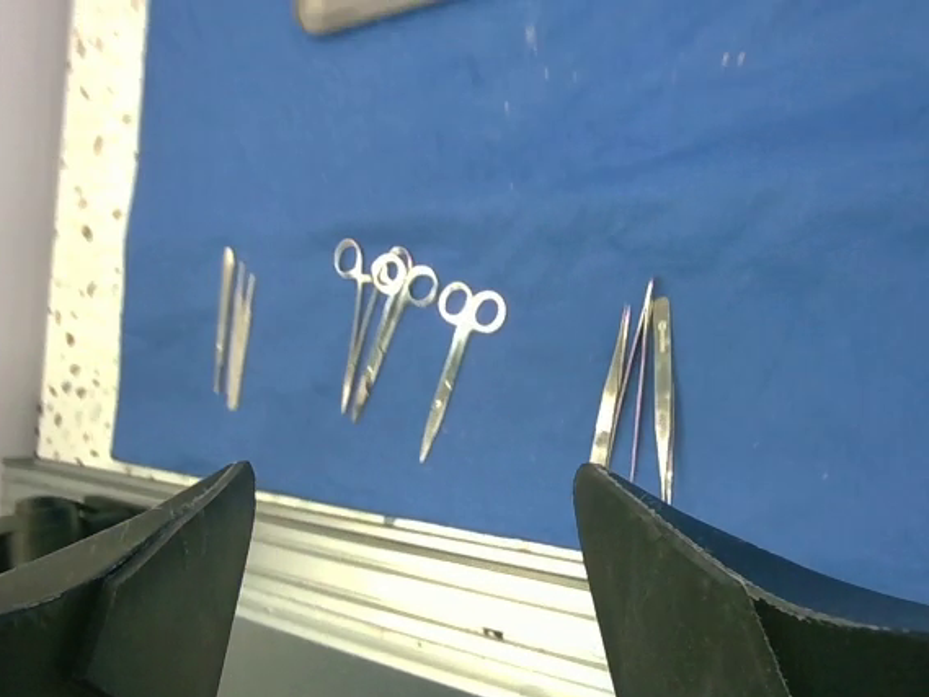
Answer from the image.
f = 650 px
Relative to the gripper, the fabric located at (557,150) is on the right.
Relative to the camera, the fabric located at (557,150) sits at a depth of 17 in.
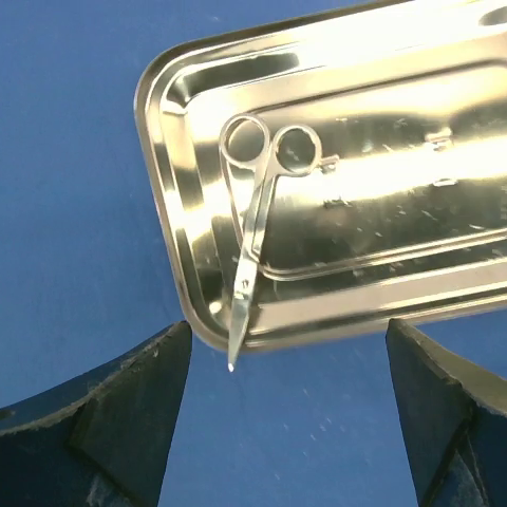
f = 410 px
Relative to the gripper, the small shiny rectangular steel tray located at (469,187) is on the right.
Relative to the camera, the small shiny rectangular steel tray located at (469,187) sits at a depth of 9 in.
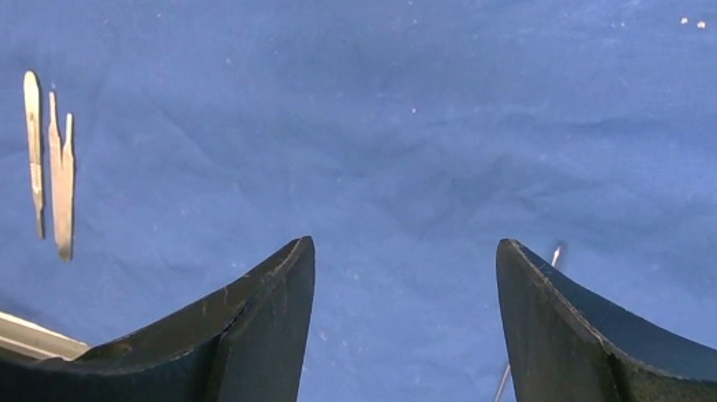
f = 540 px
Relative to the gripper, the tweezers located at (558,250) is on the right.
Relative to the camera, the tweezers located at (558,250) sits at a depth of 12 in.
